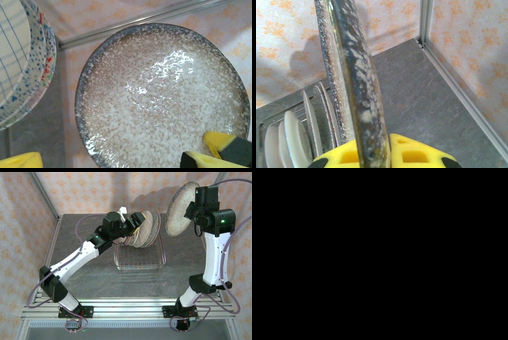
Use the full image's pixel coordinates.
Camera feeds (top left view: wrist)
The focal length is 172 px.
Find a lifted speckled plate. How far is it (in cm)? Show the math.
Location: (160, 110)
Edge pixels: (96, 163), (218, 49)
Apparent size = √((218 - 96)² + (163 - 49)²) = 167 px
True size ≈ 26.8 cm
Depth = focal length · true size / apparent size = 172 · 26.8 / 167 = 27.6 cm
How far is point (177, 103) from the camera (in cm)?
27.5
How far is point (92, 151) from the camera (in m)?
0.25
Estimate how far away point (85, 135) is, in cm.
25.7
